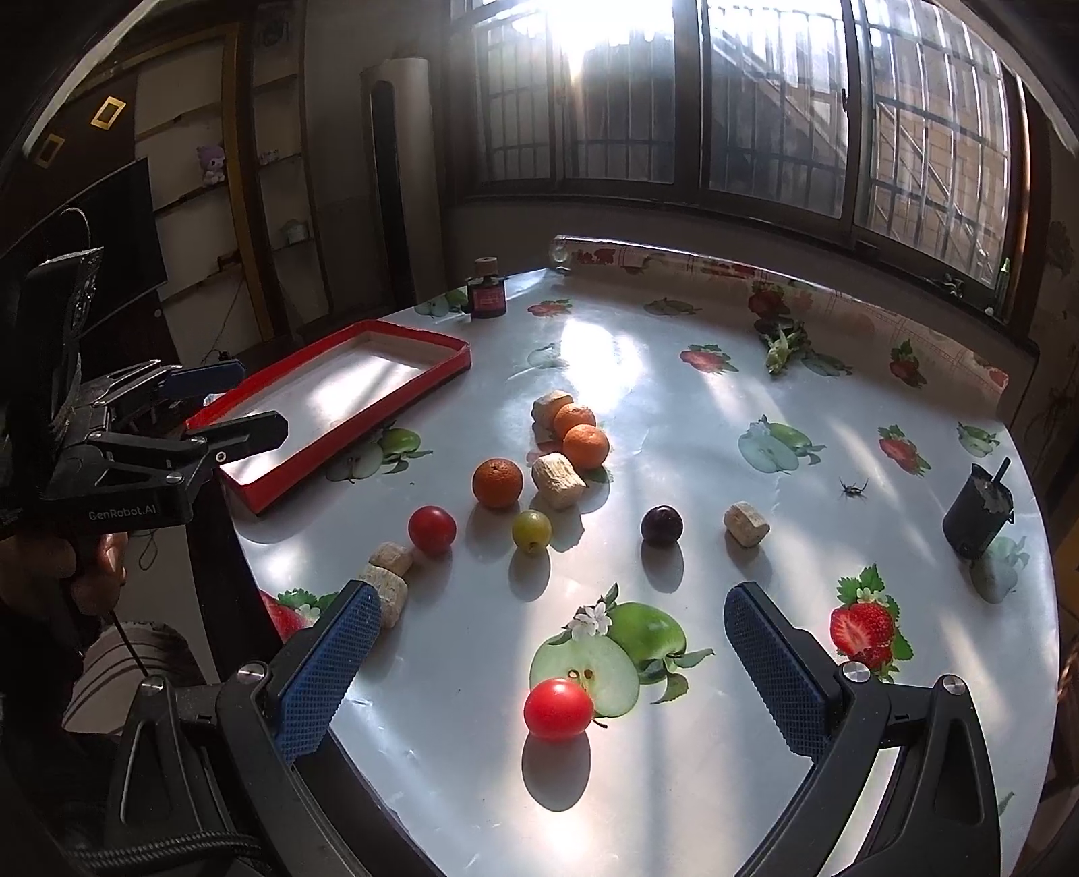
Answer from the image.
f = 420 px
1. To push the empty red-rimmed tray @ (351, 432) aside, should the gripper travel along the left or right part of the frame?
left
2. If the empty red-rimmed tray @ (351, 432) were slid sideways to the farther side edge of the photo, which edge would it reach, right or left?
right
